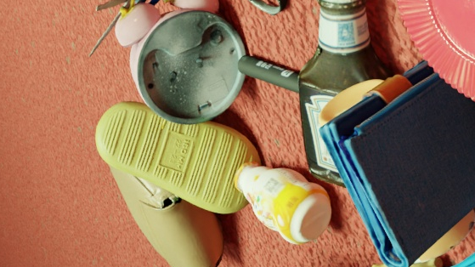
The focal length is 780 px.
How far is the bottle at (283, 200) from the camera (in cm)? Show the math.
Edge pixels: (241, 168), (326, 229)
True size ≈ 10.6 cm
Size in the image = sqrt((326 - 241)^2 + (229 - 168)^2) = 105 px
Depth = focal length * true size / size in the image = 780 * 10.6 / 105 = 78.7 cm
